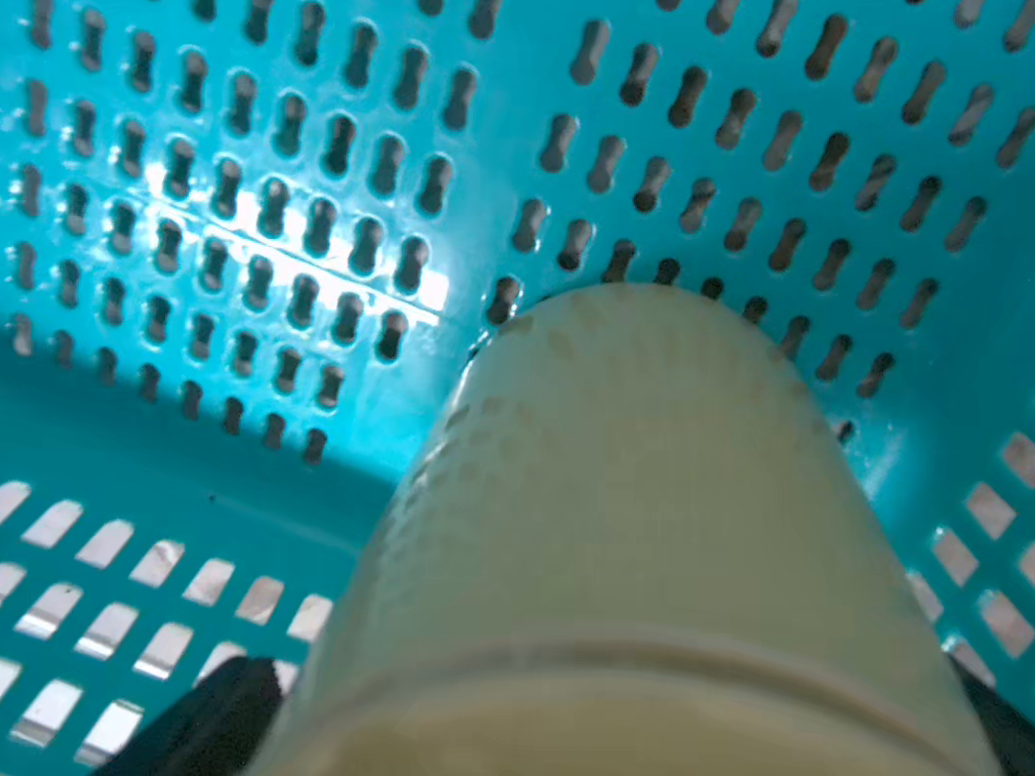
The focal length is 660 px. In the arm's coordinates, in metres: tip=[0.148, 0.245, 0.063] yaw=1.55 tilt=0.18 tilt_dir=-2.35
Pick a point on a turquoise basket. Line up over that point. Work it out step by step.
Turquoise basket: pixel (191, 62)
Spot straight below the gripper: (625, 483)
Offset right in the picture ~ -0.084 m
Offset up in the picture ~ 0.079 m
Picture right, in the arm's axes = (cos(yaw), sin(yaw)) = (cos(1.55), sin(1.55)) = (0.021, 1.000)
Picture up, in the arm's axes = (-sin(yaw), cos(yaw)) = (-1.000, 0.021)
Move = offset right * picture right + offset up * picture up = -0.084 * (0.021, 1.000) + 0.079 * (-1.000, 0.021) = (-0.081, -0.082) m
New position = tip + move = (0.148, 0.245) + (-0.081, -0.082) = (0.067, 0.163) m
Length of the move = sqrt((-0.081)**2 + (-0.082)**2) = 0.115 m
Lined up to begin with (within 0.02 m)? 0.115 >= 0.02, so no
